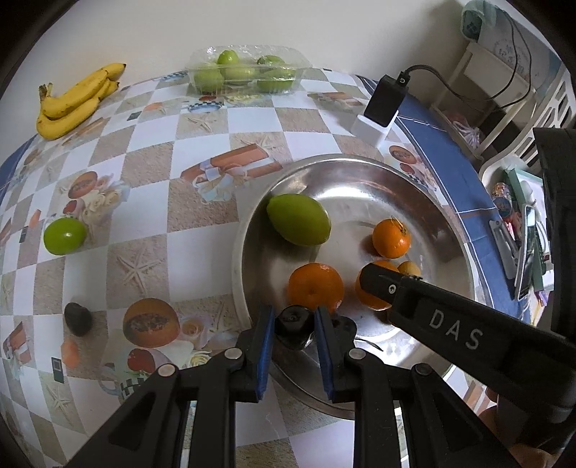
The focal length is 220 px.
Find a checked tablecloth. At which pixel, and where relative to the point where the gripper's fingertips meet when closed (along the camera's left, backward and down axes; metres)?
(202,252), offset (0.075, -0.043, -0.036)

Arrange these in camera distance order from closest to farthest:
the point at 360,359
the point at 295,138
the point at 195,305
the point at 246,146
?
the point at 360,359
the point at 195,305
the point at 246,146
the point at 295,138

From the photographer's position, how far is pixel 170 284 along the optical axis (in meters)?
0.159

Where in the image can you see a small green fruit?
(64, 236)

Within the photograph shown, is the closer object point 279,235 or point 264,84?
point 279,235

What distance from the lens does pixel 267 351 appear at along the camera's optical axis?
87 mm

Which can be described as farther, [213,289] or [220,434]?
[213,289]

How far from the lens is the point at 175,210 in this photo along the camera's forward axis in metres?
0.183

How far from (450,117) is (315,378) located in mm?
688

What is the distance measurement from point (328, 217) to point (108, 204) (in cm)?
22.2

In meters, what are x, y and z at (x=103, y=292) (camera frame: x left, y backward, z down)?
(0.167, -0.142, 0.034)

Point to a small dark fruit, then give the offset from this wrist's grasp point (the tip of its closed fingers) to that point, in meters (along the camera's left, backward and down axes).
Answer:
(293, 325), offset (-0.001, 0.013, 0.005)

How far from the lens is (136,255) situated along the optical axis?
160 mm

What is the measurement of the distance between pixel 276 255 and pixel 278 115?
20.4cm

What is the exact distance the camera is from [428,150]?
1.016 feet

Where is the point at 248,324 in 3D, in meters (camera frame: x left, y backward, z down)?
(0.027, -0.130, 0.043)

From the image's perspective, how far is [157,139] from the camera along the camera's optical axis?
208mm

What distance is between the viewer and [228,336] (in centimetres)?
15.3

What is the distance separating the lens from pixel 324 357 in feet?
0.263

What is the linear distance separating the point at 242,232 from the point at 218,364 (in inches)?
3.94
